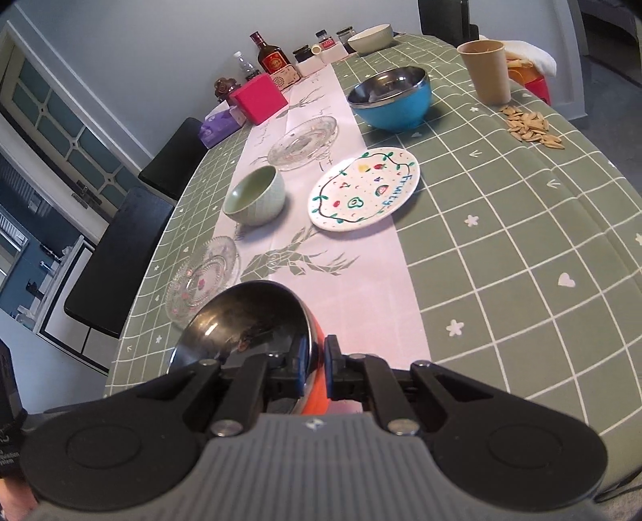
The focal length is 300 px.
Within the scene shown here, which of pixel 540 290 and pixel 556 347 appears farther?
pixel 540 290

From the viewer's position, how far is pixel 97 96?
3.149 ft

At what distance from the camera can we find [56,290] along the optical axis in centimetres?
129.6

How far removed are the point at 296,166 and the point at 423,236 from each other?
0.290 metres

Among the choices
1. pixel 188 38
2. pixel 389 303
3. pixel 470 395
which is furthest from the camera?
pixel 188 38

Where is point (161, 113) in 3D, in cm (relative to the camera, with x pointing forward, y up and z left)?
(108.6, 66.0, 70.0)

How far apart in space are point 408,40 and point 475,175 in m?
0.717

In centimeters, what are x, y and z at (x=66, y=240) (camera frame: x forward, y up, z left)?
(160.6, 16.6, 184.5)

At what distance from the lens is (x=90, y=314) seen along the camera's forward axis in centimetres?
45.4

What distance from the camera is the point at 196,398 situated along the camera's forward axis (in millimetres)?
66

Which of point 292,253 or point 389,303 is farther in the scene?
point 292,253

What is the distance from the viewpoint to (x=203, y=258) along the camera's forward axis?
459 millimetres

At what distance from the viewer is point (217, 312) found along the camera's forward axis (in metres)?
0.183

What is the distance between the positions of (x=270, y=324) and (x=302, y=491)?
0.146 metres

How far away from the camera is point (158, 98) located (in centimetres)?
102.9

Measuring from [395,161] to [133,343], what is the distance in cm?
49.7

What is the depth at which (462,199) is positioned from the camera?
27.2 centimetres

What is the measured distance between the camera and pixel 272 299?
173mm

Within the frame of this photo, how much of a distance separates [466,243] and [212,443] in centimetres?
24.9

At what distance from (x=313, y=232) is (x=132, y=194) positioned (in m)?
0.607

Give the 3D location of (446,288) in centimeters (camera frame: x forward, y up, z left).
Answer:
(22.8, -2.2, -10.1)

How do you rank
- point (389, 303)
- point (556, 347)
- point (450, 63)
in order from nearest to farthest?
point (556, 347) < point (389, 303) < point (450, 63)

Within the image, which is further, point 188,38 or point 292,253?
point 188,38
